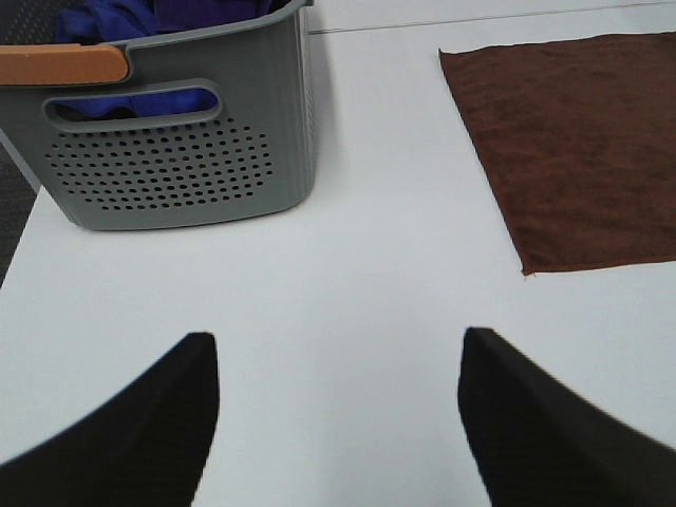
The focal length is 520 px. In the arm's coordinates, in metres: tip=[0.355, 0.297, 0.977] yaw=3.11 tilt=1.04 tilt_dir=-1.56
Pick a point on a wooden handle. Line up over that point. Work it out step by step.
Wooden handle: pixel (58, 63)
Spot straight below the gripper: below the picture
Offset right in the picture: about -0.182 m
Offset up in the picture: about 0.243 m
Picture right, in the arm's axes = (cos(yaw), sin(yaw)) = (cos(3.11), sin(3.11)) = (-1.000, 0.032)
Picture up, in the arm's axes = (-sin(yaw), cos(yaw)) = (-0.032, -1.000)
Move = offset right * picture right + offset up * picture up = -0.182 * (-1.000, 0.032) + 0.243 * (-0.032, -1.000) = (0.174, -0.249) m
New position = tip + move = (0.355, 0.297) + (0.174, -0.249) = (0.529, 0.048) m
Distance to move = sqrt(0.174^2 + (-0.249)^2) = 0.304 m
Lined up already (within 0.02 m)? 0.304 >= 0.02, so no
